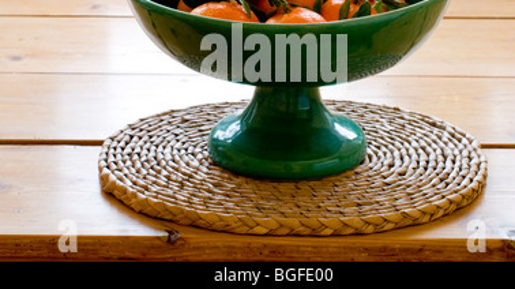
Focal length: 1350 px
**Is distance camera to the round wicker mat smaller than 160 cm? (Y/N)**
Y

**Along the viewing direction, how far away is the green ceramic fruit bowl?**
107.8 cm

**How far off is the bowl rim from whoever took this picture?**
105.4 cm

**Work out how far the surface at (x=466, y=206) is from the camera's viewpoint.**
114.2 cm

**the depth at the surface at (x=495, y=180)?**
118.5 cm

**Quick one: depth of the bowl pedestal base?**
118.3 cm

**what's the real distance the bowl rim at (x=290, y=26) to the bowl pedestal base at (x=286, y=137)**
15.9 cm

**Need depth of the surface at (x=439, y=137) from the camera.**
126.5 cm

